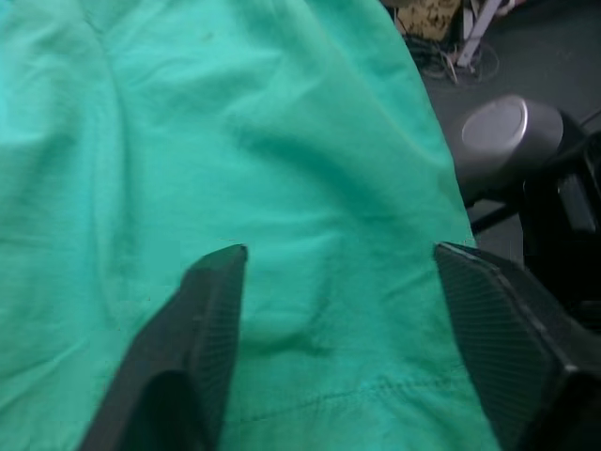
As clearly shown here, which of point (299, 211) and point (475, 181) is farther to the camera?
point (475, 181)

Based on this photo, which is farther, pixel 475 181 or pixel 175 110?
pixel 475 181

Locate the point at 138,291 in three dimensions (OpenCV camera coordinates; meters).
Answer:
(-0.052, 0.021, 0.119)

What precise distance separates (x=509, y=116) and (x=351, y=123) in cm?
29.6

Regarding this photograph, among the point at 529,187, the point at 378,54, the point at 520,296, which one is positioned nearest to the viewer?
the point at 520,296

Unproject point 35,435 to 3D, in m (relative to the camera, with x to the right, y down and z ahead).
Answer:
(-0.070, 0.056, 0.097)

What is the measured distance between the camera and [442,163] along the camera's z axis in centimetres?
13.2

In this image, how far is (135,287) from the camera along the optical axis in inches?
4.68

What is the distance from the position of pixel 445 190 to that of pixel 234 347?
9.0 cm

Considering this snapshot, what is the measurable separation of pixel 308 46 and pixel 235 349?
12.1 centimetres

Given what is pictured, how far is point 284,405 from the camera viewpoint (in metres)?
0.115

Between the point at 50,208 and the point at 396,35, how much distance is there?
0.500 feet

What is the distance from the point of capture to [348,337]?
0.367 feet

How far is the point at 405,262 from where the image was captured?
11.8 centimetres

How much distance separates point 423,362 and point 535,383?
4.6 cm

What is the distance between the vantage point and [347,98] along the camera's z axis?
0.134 m

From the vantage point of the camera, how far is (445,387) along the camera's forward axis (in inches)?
4.21

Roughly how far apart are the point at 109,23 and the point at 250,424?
0.632 feet

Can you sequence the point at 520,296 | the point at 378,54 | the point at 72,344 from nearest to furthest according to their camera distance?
the point at 520,296 < the point at 72,344 < the point at 378,54

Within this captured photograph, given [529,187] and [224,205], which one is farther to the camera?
[529,187]

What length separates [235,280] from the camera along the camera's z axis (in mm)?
82

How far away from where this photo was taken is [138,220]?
0.432ft

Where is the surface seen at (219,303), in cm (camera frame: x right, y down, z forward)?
(-1.5, 1.5, 7.0)
